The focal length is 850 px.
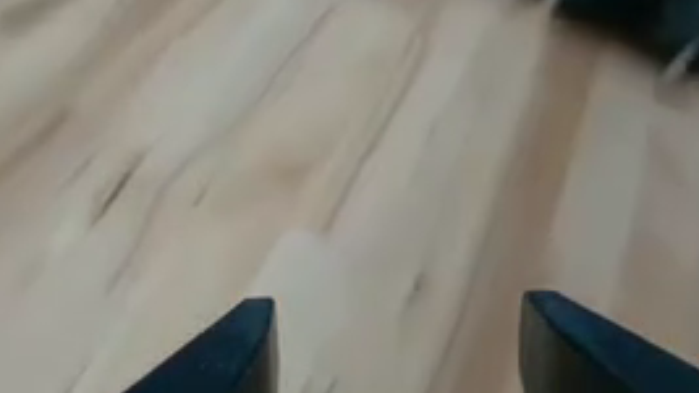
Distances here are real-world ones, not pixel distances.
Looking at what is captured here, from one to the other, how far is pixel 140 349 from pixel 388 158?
0.19m

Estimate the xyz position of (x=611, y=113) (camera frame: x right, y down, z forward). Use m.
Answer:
(0.180, -0.057, 0.592)

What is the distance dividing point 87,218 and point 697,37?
1.581 ft

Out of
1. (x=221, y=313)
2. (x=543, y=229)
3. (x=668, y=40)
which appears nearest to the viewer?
(x=221, y=313)

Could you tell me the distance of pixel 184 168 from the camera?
435 mm

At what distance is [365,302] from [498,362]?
0.236 ft

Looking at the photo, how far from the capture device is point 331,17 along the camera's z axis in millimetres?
562

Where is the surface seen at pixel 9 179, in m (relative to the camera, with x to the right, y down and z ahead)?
(-0.161, -0.008, 0.394)

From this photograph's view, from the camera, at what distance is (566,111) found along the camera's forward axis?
0.58m

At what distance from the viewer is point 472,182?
49.9 cm

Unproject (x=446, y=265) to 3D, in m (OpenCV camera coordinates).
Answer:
(0.050, 0.036, 0.450)

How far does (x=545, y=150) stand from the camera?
54.2 cm

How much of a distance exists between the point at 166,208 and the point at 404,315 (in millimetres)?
128

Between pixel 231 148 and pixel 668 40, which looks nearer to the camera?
pixel 231 148

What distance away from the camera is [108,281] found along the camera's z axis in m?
0.38

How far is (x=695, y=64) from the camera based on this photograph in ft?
2.17

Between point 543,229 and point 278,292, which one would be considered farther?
point 543,229

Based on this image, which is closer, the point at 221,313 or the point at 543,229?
the point at 221,313

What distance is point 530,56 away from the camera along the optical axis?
1.988 feet

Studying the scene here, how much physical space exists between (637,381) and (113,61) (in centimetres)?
43.0

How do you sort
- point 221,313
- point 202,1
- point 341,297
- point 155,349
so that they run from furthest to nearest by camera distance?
point 202,1 → point 341,297 → point 221,313 → point 155,349

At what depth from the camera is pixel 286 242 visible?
0.43 metres

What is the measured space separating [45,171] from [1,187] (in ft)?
0.07
